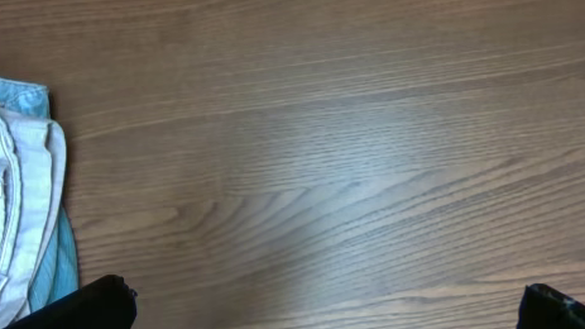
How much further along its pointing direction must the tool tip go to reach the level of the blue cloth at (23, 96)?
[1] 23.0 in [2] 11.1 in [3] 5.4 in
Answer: 2
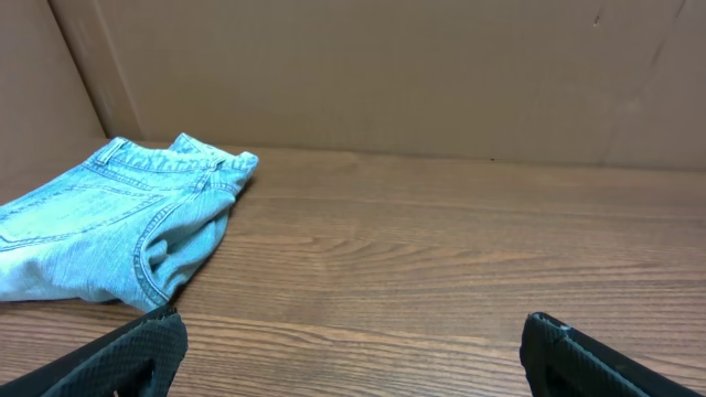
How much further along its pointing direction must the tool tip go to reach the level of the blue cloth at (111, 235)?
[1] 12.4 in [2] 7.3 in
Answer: 2
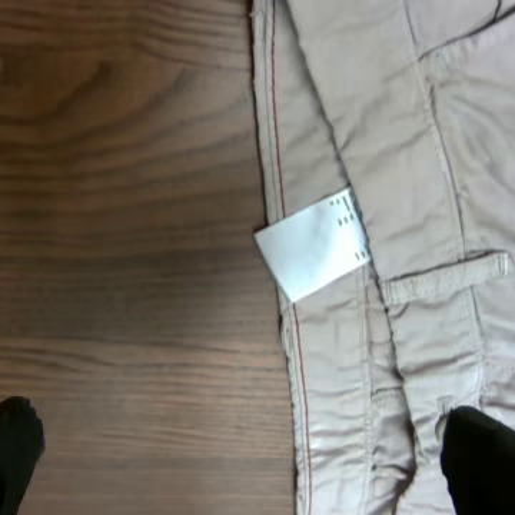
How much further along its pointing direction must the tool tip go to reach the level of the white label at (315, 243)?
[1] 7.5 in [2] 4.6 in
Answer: 2
